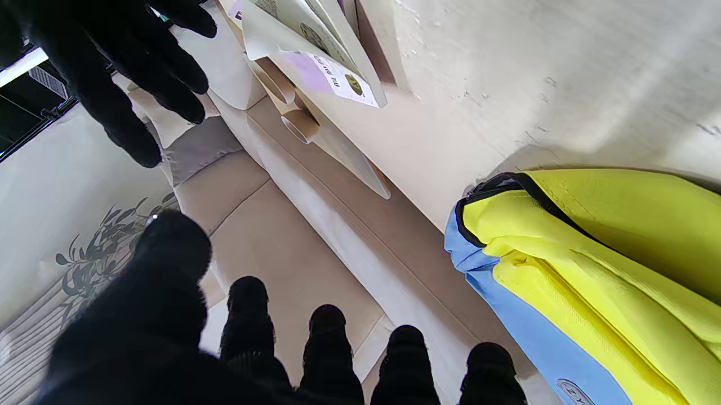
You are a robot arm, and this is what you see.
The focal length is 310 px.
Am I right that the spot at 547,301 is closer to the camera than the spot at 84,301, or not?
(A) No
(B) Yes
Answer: B
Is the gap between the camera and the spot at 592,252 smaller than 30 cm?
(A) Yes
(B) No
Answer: A
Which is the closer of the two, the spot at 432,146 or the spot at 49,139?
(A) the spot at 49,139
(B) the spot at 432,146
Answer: B
